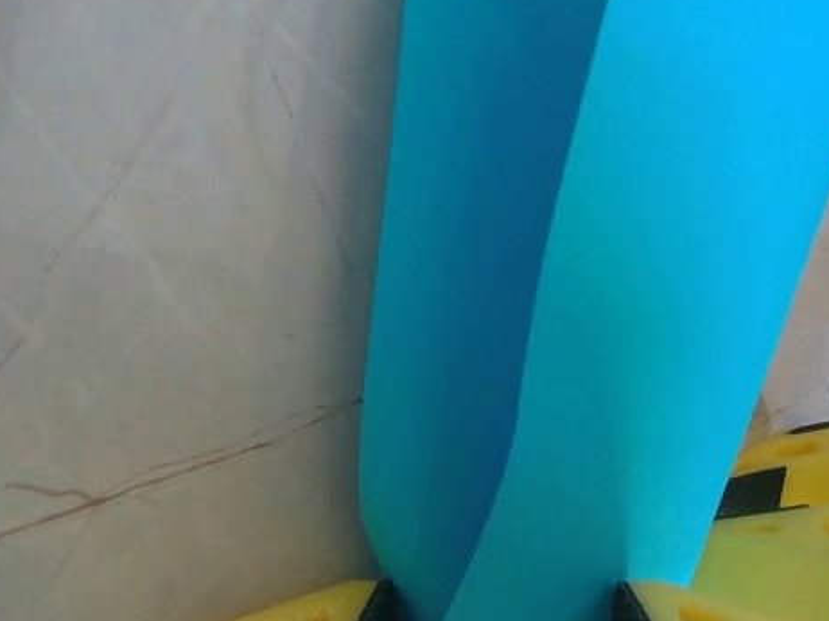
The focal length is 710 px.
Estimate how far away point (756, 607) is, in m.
0.116
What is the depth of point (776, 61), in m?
0.068
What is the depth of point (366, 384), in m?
0.082
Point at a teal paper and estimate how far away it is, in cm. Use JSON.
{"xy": [745, 29], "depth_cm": 6.5}
